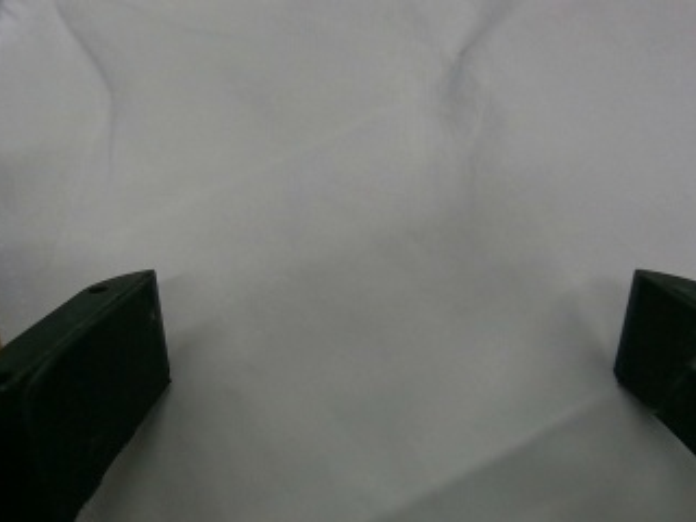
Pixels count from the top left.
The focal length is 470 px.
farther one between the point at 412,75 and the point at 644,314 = point at 412,75
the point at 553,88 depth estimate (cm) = 13
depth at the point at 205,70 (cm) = 13
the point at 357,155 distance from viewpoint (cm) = 12
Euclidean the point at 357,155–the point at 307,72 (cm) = 3
